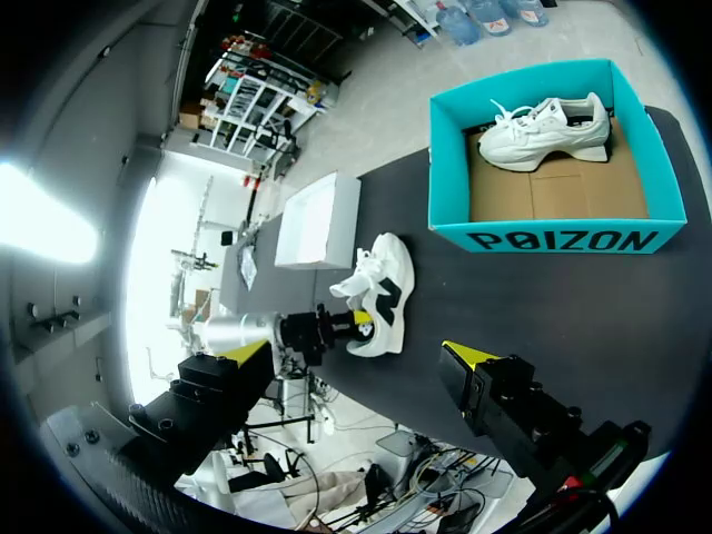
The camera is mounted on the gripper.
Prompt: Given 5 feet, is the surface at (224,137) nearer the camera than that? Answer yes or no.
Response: No.

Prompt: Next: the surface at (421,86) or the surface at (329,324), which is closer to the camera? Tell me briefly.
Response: Closer: the surface at (329,324)

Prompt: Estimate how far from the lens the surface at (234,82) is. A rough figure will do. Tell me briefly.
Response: The surface at (234,82) sits about 7 feet away.

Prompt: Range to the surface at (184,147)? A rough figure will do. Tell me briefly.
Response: 11 feet or so.

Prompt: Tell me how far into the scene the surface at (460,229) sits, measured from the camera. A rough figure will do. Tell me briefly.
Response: Looks like 1 foot.

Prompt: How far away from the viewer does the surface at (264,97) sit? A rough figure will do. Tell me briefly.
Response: 11 feet or so.

